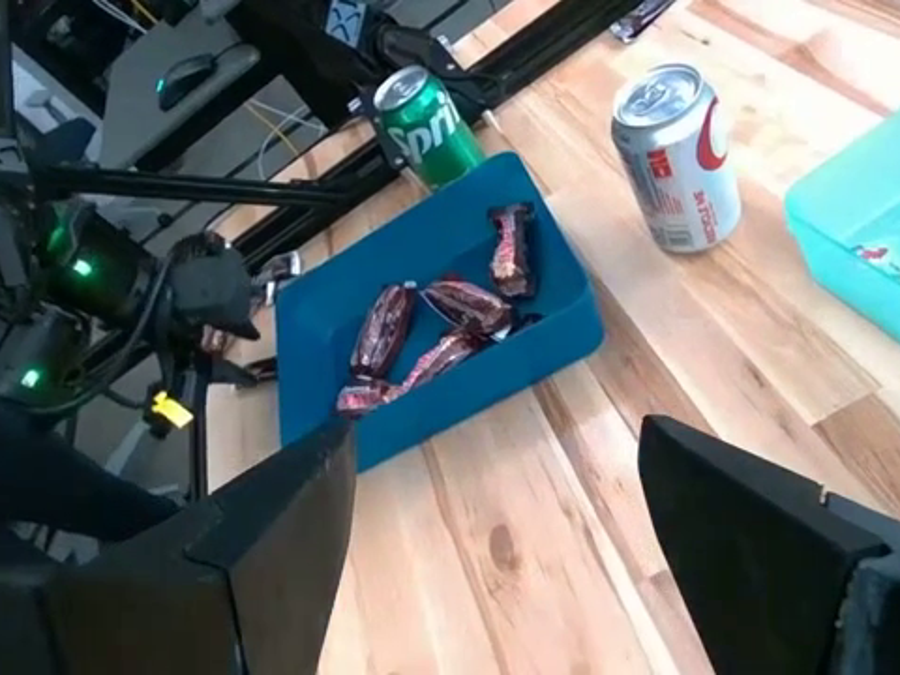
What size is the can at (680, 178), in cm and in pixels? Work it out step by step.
Physical span ≈ 12.6 cm
Endpoints: (653, 69), (698, 250)
Apparent span = √((698 - 653)² + (250 - 69)²) = 187 px
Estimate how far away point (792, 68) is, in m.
0.494
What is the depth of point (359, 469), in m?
0.483
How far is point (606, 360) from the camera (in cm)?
43.5
